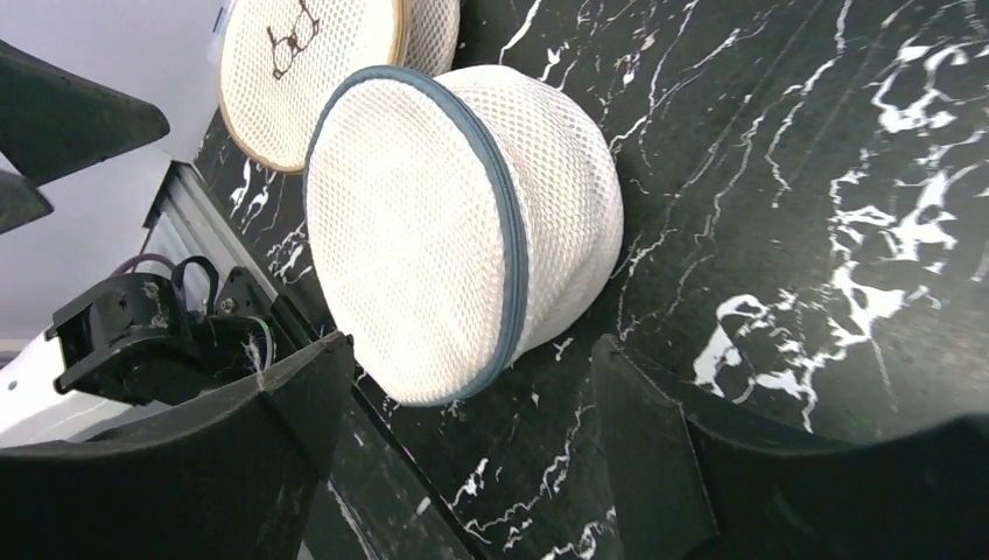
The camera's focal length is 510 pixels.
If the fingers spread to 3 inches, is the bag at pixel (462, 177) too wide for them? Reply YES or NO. YES
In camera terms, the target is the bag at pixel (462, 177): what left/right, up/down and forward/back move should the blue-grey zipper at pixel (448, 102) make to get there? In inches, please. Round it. 0 inches right; 1 inch down; 0 inches forward
